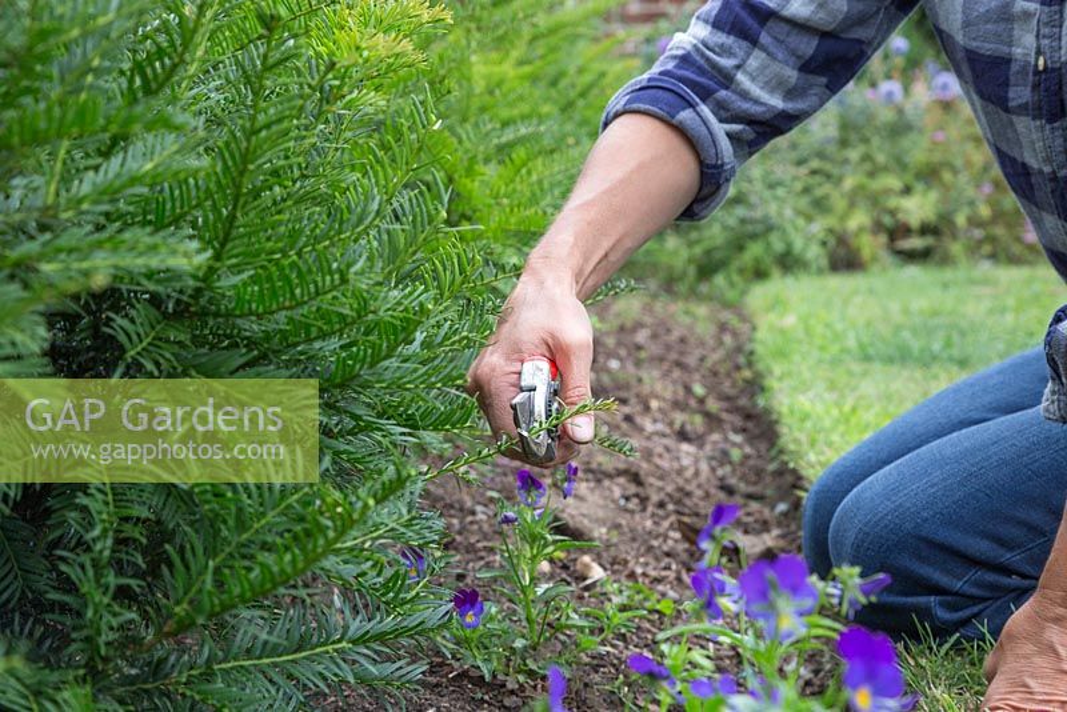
Question: Which one is more in the foreground, point x=39, y=578 or the viola plant located at x=531, y=592?
Answer: Point x=39, y=578

Question: Estimate depth: the pruning shears located at x=536, y=410.
Answer: About 1.33 m

Question: Which has the larger distance to the camera, point x=703, y=108 or point x=132, y=411?
Answer: Point x=703, y=108

Question: What's the range from the camera to point x=378, y=282?
Answer: About 1.17 m

Question: Give the 3D distance separating the viola plant located at x=531, y=592 and the pruning shears located at x=536, y=410.
Answer: About 0.23 m

Question: In the actual world, point x=39, y=578 is how far from point x=378, y=282?
Answer: About 0.31 m

